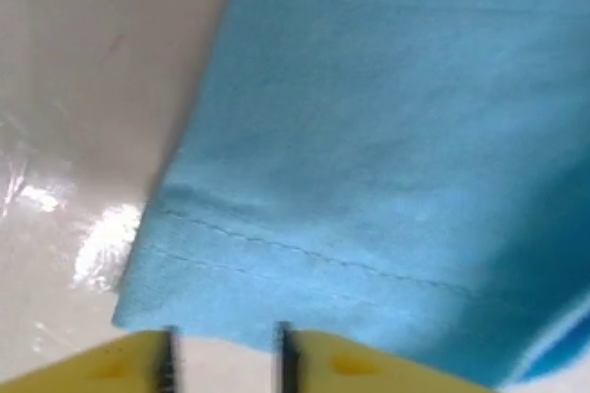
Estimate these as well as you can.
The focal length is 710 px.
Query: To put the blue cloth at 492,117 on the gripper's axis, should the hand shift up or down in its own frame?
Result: up
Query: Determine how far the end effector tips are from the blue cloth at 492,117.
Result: 5.6 centimetres
